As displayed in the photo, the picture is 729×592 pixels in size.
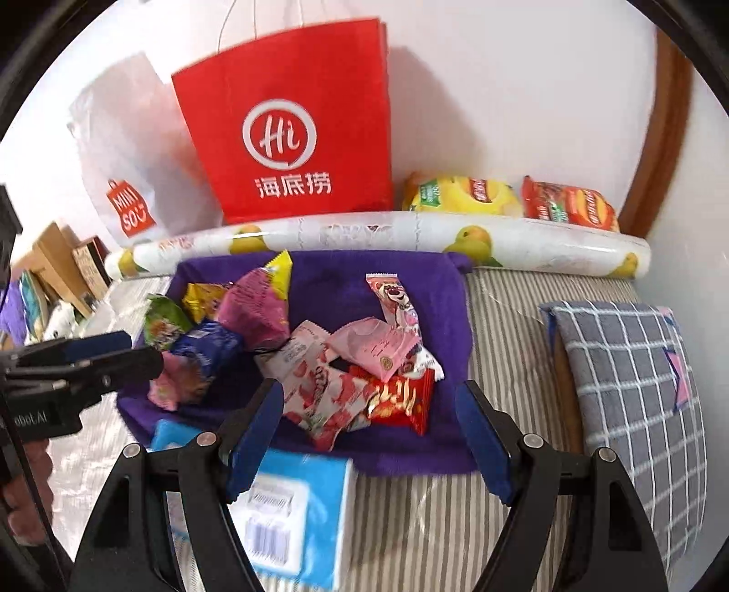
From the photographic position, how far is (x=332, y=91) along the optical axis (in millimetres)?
203

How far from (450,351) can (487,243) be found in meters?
0.126

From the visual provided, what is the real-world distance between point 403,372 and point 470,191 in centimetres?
26.0

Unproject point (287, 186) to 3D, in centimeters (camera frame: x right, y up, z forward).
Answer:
(-9.6, 14.4, 29.5)

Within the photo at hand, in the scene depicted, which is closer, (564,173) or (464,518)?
(464,518)

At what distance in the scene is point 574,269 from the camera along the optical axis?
28.1 centimetres

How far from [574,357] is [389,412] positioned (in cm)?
16.7

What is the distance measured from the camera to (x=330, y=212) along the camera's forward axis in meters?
0.319

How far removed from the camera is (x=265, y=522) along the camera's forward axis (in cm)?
12.0

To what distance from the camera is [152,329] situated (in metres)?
0.221

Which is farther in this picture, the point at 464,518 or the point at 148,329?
the point at 148,329

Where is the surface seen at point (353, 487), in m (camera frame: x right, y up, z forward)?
(-0.011, -0.112, 0.150)

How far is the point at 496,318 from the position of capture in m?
0.276

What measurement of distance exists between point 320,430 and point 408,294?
6.09 inches

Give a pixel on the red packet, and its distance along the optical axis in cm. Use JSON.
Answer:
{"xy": [401, 401], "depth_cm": 19.9}

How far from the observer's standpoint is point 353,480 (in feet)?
0.484

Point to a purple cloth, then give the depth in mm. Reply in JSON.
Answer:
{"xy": [346, 283], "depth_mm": 299}

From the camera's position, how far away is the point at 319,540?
0.379 feet

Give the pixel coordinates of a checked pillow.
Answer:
(634, 378)

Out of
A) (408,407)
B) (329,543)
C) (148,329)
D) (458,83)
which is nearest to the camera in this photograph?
(329,543)
